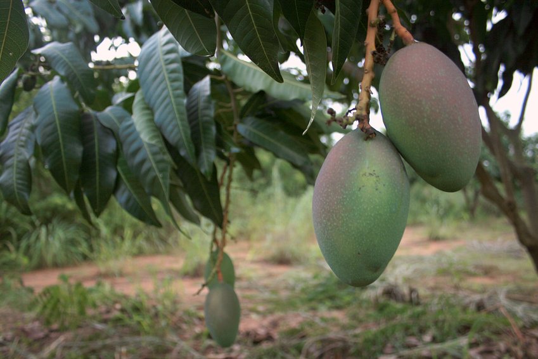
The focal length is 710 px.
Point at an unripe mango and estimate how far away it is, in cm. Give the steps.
Location: (360, 206)
Edge pixels: (354, 285), (364, 135)
Span in the image = √((364 − 354)² + (285 − 135)²) = 150 px
Real span ≈ 11.8 cm
Distance from the camera = focal length × real span ÷ span in the image = 710 × 11.8 ÷ 150 = 55.9 cm
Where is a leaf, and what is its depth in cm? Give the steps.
Location: (166, 90)
Edge pixels: (153, 35), (190, 162)
Span in the image = √((190 − 153)² + (162 − 35)²) = 132 px
Real span ≈ 16.1 cm
Distance from the camera = focal length × real span ÷ span in the image = 710 × 16.1 ÷ 132 = 86.6 cm
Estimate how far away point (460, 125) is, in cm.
56.2
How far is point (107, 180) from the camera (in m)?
0.896
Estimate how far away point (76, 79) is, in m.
0.919
